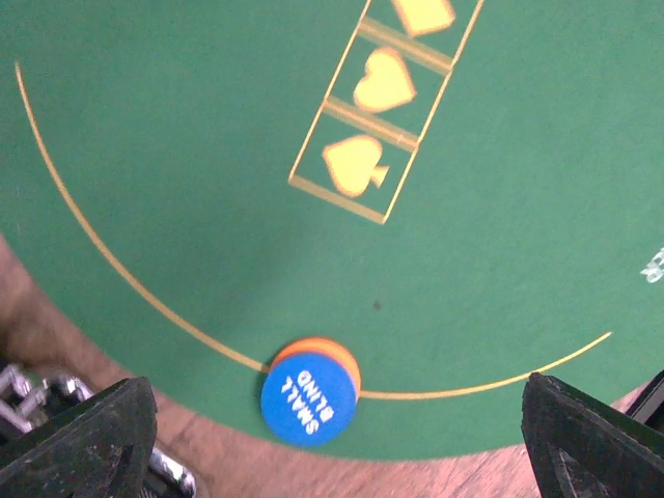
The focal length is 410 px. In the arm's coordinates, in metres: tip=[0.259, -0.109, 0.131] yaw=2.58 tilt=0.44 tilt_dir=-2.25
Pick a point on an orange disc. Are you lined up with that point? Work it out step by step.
Orange disc: at (314, 344)
Spot straight below the gripper: (326, 318)
Gap right in the image ~ -0.006 m
Gap up in the image ~ -0.013 m
Image right, in the arm's axes = (cos(yaw), sin(yaw)) = (cos(2.58), sin(2.58)) = (-0.846, 0.533)
Image up, in the arm's axes = (-sin(yaw), cos(yaw)) = (-0.533, -0.846)
Move = gap right * image right + gap up * image up = -0.006 * (-0.846, 0.533) + (-0.013) * (-0.533, -0.846) = (0.012, 0.008) m
Goal = tip + move = (0.259, -0.109) + (0.012, 0.008) = (0.271, -0.101) m
Distance to move = sqrt(0.012**2 + 0.008**2) = 0.014 m
Lined up (within 0.02 m)? 0.014 < 0.02, so yes
